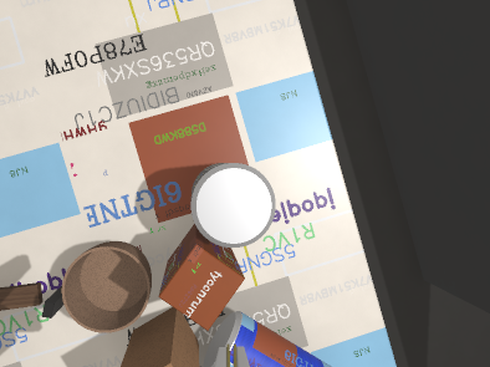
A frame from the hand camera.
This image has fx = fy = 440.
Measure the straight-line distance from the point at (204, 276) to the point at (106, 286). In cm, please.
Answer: 15.6
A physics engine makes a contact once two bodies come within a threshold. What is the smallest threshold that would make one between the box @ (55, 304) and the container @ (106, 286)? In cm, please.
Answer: 0.8
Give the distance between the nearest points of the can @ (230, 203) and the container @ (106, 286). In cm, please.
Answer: 6.4
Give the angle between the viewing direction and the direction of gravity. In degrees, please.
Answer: 7
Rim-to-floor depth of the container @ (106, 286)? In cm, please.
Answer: 4.4
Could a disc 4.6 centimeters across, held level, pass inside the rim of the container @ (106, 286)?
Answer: Yep.
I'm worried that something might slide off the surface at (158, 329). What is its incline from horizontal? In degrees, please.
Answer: 90
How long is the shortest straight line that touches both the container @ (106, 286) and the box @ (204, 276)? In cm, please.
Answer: 1.5
